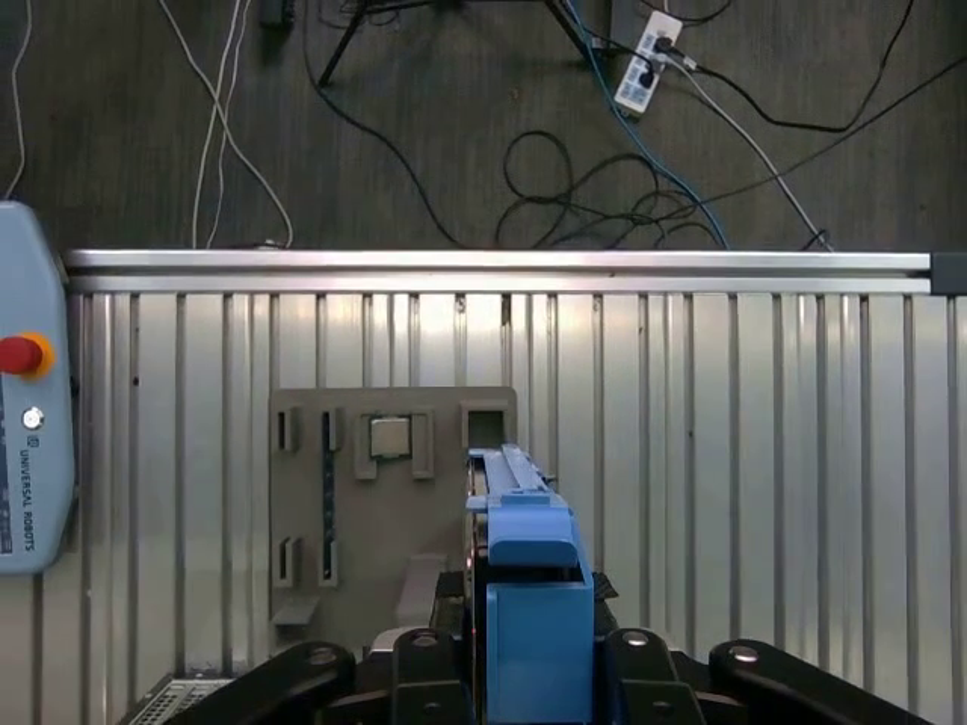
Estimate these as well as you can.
(1) Taking the grey tray at (386, 500) as the fixed target, in which direction, right or left, must the pendant travel within the frame?
1. right
2. left
Solution: 1
(2) In image coordinates, is the pendant located right or left of the disk?
1. right
2. left
Solution: 2
(3) Depth from the camera, the small silver chip as reference: is the disk closer or farther?
1. closer
2. farther
Solution: 1
(4) Is the small silver chip narrow enough to fit between fingers with a 5 cm opening?
1. Yes
2. No
Solution: 1
(5) Judging by the photo, is the small silver chip more to the left or more to the right than the pendant?
1. left
2. right
Solution: 2
(6) quick depth q: does the pendant need to go farther from the cam or closer to the cam to get to the disk?
1. farther
2. closer
Solution: 2
(7) Seen from the camera, does the grey tray at (386, 500) appear closer or farther than the disk?
1. closer
2. farther
Solution: 2
